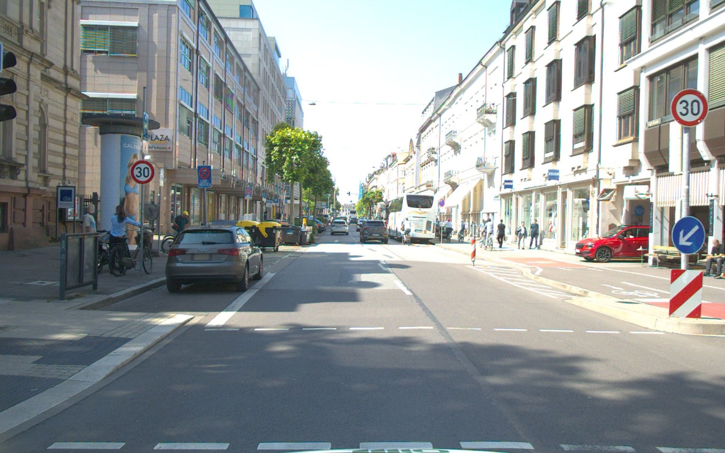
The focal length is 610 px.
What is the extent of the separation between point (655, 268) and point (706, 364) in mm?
16758

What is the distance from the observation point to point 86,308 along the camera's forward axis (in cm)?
1050

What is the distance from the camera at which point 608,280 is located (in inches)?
708

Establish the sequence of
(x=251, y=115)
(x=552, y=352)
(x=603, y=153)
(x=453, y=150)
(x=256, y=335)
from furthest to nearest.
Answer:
(x=251, y=115), (x=453, y=150), (x=603, y=153), (x=256, y=335), (x=552, y=352)

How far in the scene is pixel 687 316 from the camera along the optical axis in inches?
389

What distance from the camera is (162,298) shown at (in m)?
12.4

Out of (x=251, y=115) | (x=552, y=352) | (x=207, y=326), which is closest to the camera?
(x=552, y=352)

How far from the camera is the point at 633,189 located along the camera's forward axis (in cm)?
2526

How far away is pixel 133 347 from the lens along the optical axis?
7.34 m

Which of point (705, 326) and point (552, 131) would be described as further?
point (552, 131)

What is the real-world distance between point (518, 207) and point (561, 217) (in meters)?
7.63

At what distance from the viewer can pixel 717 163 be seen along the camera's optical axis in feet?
67.8

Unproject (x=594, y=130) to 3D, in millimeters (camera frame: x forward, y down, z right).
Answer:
(29744, -4288, 11023)

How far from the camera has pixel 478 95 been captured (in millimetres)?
55591

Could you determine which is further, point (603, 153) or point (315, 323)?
point (603, 153)

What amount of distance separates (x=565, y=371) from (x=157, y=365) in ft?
14.4

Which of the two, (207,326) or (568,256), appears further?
(568,256)

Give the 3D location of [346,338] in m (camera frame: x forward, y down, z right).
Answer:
(8.18, 1.48, -0.30)

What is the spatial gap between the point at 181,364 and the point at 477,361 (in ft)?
10.7

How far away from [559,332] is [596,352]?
49.1 inches

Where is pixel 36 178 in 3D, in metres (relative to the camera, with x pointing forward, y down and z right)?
(22.60, -1.57, -12.32)

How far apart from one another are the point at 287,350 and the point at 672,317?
634 centimetres

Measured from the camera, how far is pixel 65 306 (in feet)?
33.7
